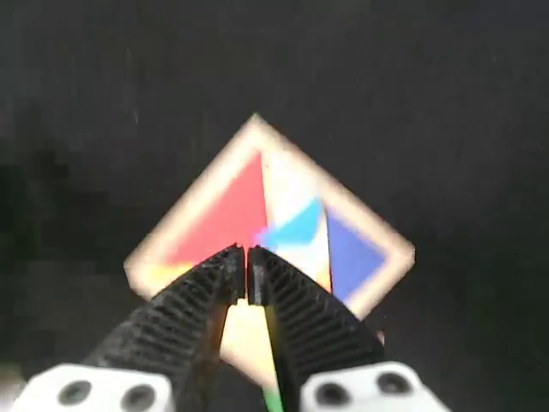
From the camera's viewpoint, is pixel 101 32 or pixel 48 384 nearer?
pixel 48 384

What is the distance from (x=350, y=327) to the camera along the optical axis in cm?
9.3

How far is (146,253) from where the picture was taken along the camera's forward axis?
0.789 ft

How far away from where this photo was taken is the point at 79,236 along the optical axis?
0.797ft

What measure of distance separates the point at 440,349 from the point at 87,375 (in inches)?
9.66

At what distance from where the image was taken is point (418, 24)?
0.225 m

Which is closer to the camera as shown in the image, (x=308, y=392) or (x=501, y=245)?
(x=308, y=392)

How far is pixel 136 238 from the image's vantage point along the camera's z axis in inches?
9.58

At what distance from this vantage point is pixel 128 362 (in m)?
0.083

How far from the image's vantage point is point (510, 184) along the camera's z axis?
0.240 meters

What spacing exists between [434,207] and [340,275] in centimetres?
7.2

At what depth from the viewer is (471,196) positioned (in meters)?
0.241

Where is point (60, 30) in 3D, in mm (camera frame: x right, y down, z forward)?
(-120, -97, 224)

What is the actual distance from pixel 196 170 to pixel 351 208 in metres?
0.098

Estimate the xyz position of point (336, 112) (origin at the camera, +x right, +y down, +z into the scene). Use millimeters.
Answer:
(40, -52, 233)

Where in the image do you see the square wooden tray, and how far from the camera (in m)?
(258, 126), 0.230 m

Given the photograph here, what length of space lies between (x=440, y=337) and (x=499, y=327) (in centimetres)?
3.9
